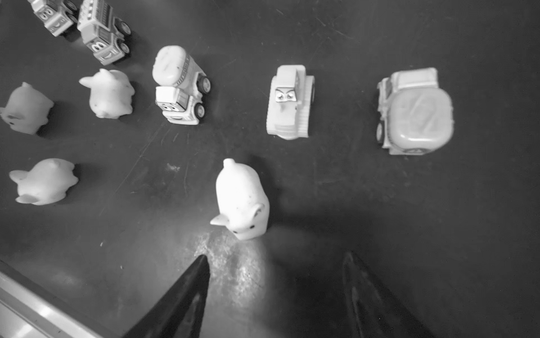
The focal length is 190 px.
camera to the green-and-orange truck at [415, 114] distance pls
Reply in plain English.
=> Roughly 3.6 inches from the viewpoint.
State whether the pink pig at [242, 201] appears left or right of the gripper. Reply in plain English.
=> The pink pig at [242, 201]? left.
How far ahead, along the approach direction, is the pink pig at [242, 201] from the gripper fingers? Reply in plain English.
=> Roughly 1.0 inches ahead of the tips.
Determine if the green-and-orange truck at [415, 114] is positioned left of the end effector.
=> nope
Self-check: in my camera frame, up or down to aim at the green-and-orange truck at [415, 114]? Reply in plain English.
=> Up from the camera's view.
